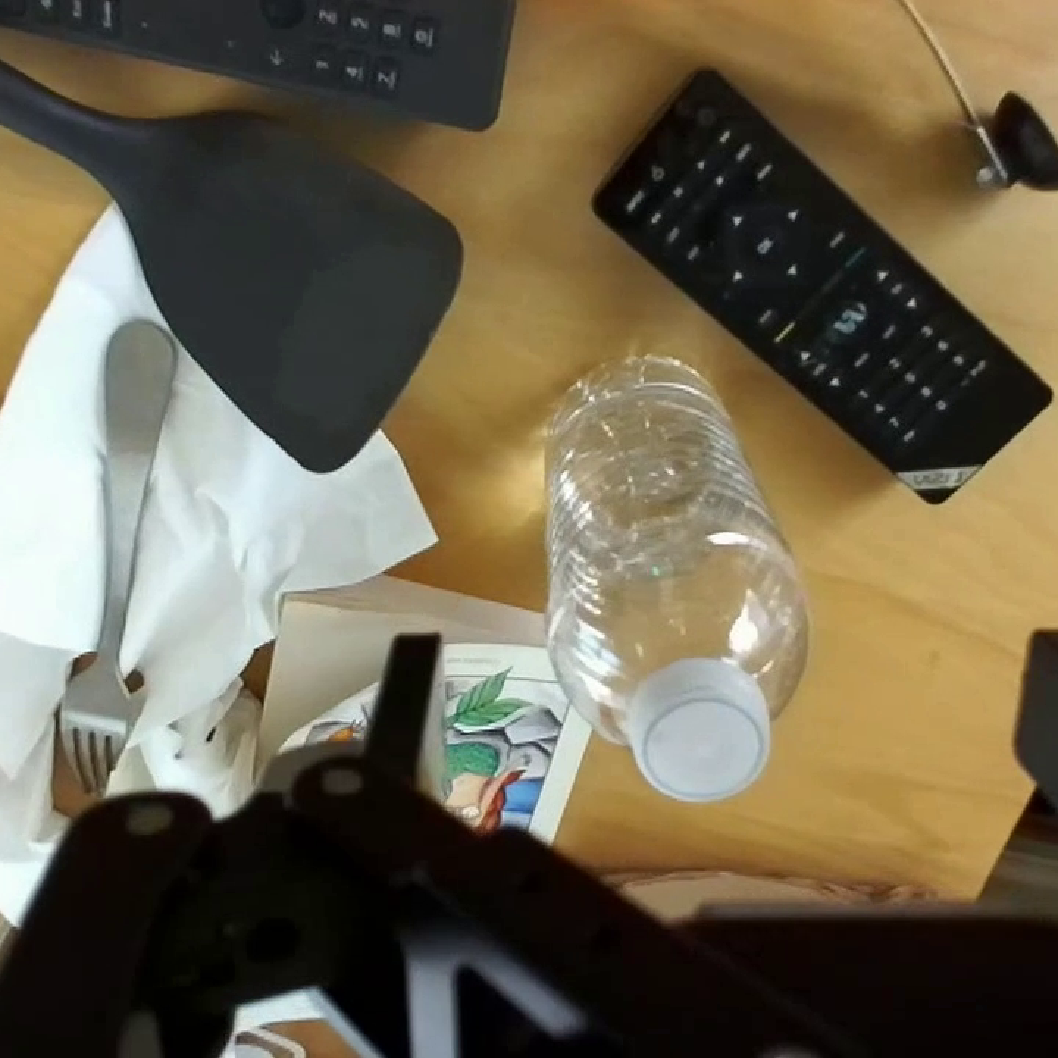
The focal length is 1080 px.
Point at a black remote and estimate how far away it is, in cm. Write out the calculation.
Location: (714, 200)
Edges: (647, 134), (992, 455)
Apparent size = sqrt((992 - 647)^2 + (455 - 134)^2) = 471 px
Actual size: about 15.8 cm
Distance = focal length * actual size / apparent size = 1080 * 15.8 / 471 = 36.2 cm
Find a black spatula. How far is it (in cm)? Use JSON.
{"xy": [303, 262], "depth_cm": 33.9}
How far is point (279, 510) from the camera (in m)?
0.402
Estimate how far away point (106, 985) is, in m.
0.086
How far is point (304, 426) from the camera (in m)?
0.350
